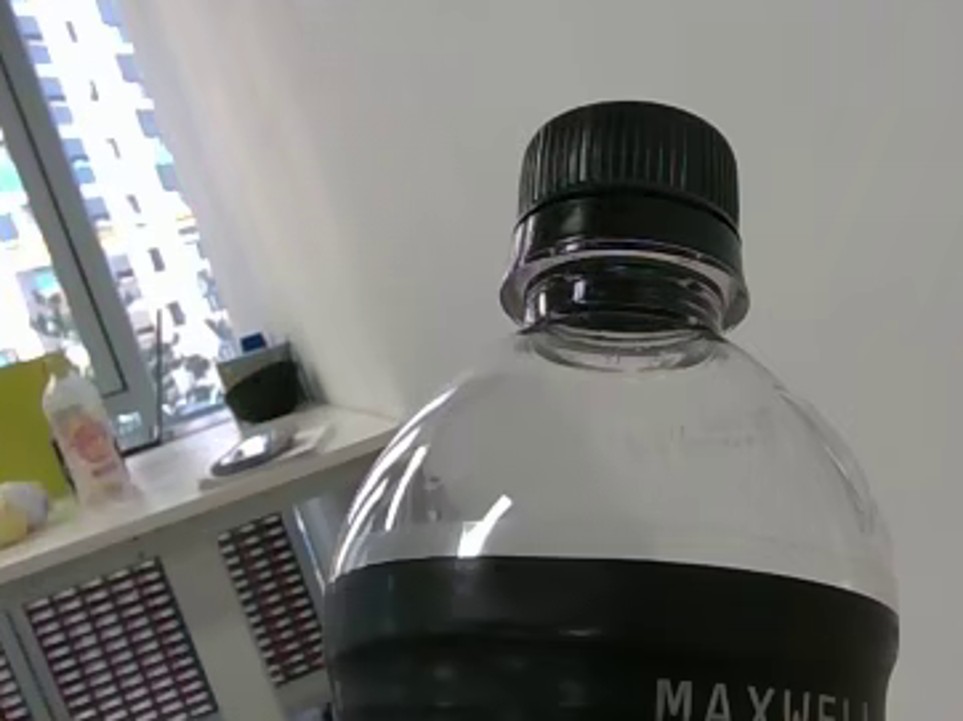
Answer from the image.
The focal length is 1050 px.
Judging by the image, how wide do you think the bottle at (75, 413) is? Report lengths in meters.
0.07 m.
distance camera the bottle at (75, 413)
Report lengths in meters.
1.37 m.
